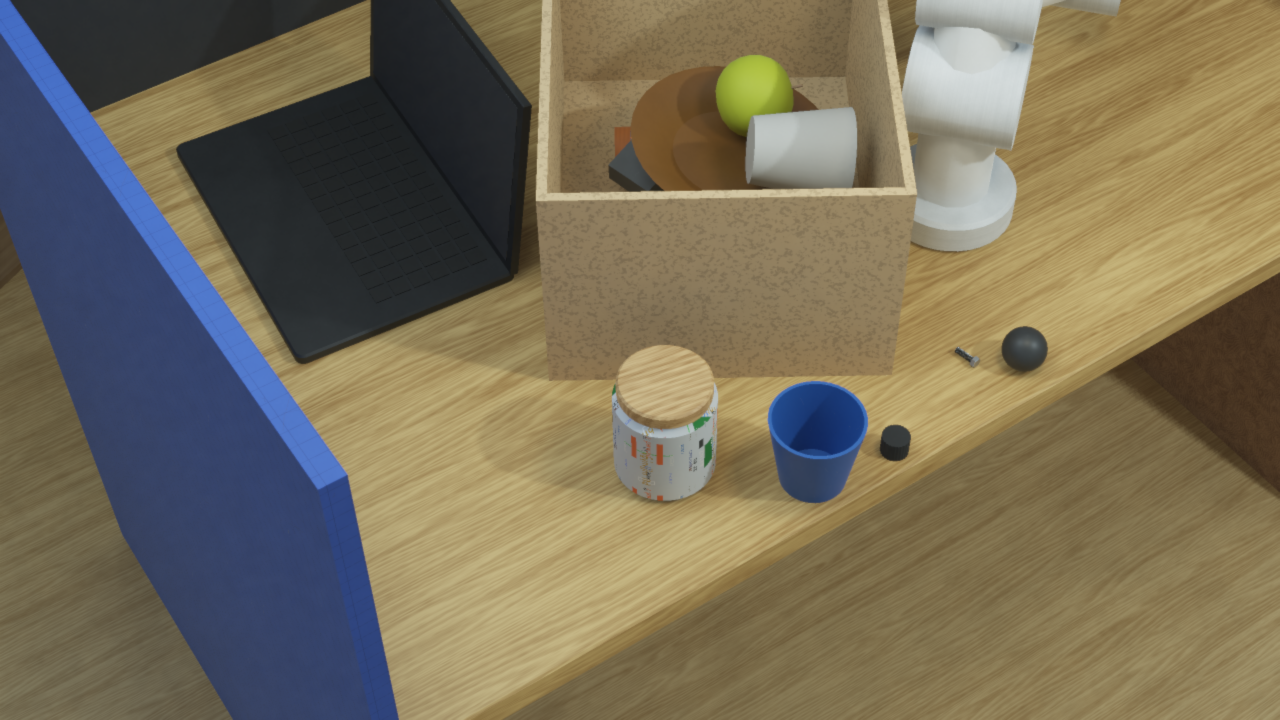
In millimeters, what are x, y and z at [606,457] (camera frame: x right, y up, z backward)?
(-28, -82, -1604)

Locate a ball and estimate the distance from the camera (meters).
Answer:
(1024,348), 1.632 meters

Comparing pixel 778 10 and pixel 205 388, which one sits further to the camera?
pixel 778 10

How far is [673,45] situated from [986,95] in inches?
14.61

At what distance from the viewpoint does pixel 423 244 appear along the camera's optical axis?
1.752 metres

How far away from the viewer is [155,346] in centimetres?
144.1

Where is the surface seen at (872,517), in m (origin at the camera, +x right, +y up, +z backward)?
(0.290, -0.197, -2.370)

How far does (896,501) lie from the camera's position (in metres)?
2.386

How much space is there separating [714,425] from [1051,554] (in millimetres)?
930

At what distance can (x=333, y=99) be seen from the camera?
74.22 inches

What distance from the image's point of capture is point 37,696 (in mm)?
2215

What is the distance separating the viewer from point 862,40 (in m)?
1.764

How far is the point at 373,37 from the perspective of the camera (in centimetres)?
186.7

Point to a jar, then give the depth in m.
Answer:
(664,422), 1.494 m

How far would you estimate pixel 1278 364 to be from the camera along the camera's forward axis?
2282 millimetres

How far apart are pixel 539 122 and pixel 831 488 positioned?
38.3 cm

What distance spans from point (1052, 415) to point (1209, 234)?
0.731 m

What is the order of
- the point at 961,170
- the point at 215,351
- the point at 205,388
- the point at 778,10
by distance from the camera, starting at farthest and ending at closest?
the point at 778,10 > the point at 961,170 > the point at 205,388 > the point at 215,351

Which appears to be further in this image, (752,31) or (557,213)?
(752,31)
